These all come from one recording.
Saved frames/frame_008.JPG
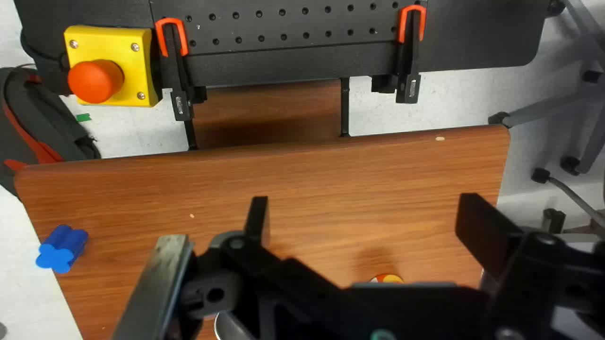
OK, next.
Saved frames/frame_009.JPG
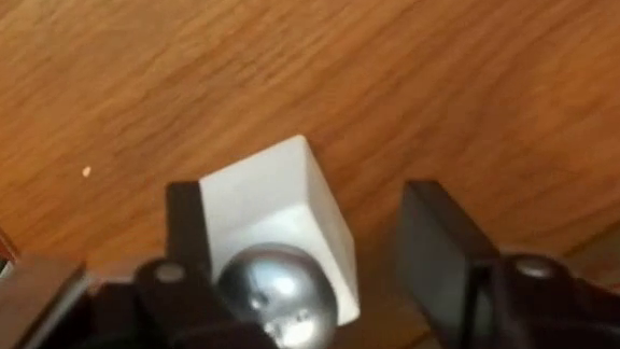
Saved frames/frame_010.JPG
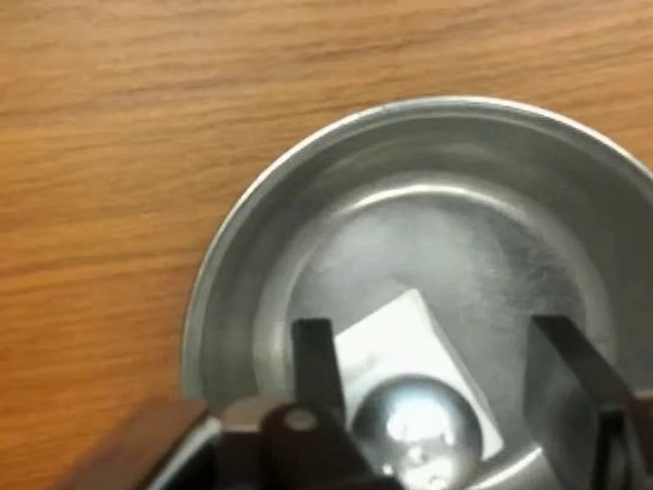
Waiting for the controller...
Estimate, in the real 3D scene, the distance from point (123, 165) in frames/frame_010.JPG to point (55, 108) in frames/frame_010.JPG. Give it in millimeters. 25mm
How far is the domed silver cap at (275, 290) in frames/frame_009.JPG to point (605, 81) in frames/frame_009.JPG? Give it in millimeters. 116mm
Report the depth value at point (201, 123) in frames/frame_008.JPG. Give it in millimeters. 1028mm
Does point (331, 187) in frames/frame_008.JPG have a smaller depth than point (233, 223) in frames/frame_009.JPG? No
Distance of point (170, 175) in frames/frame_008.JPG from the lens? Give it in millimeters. 405mm
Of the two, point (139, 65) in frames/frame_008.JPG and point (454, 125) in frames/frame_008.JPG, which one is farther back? Point (454, 125) in frames/frame_008.JPG
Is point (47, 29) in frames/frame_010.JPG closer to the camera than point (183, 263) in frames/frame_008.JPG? No
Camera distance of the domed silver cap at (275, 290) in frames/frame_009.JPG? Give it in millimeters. 173mm
